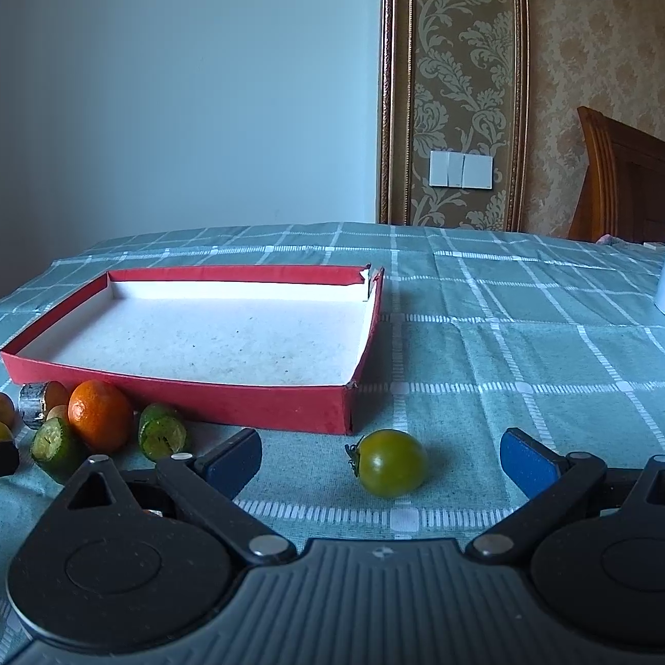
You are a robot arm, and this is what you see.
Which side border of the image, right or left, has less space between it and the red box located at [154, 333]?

left

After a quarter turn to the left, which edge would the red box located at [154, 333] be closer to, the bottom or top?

bottom

